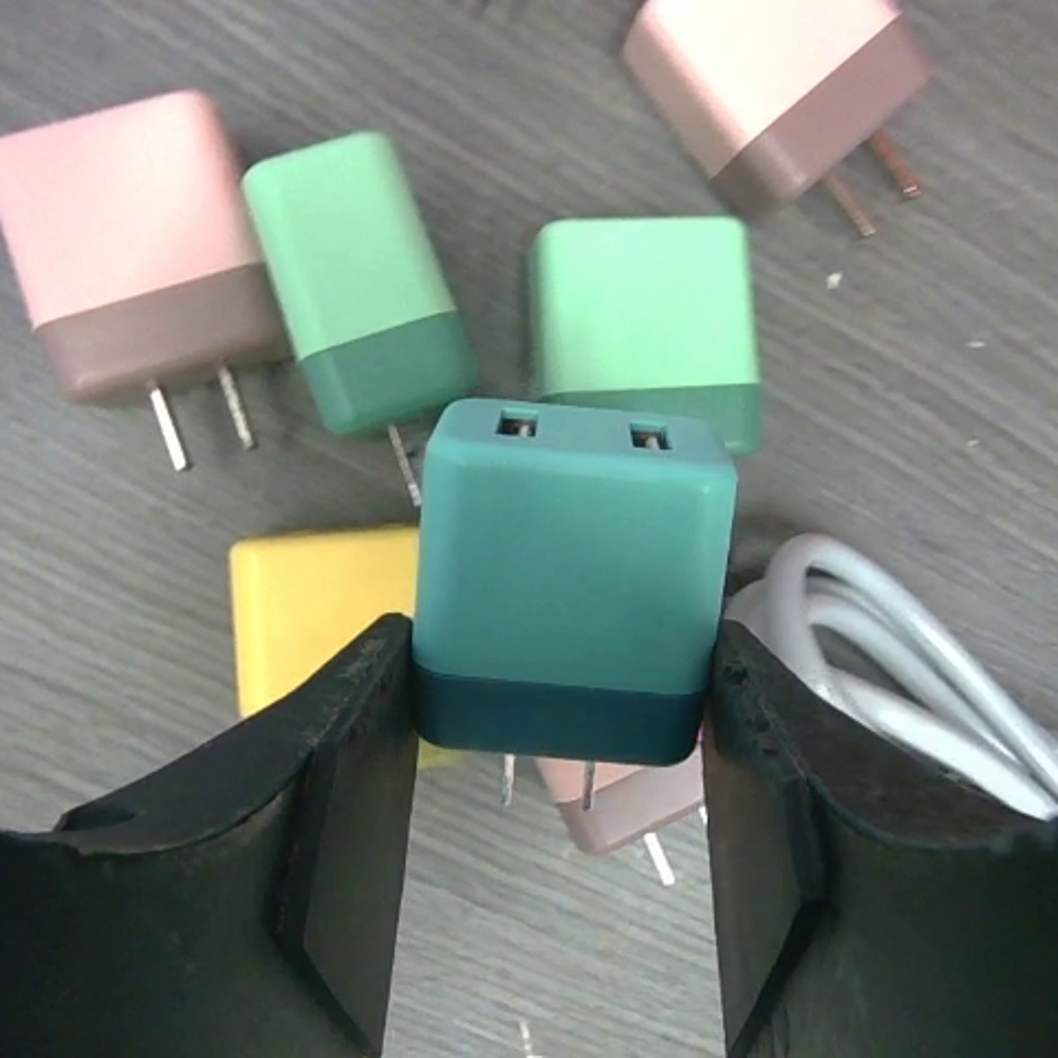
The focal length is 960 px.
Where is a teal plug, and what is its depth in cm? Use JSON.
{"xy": [578, 494], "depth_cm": 11.6}
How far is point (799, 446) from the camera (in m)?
0.209
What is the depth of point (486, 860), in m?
0.206
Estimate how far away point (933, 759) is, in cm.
18.1
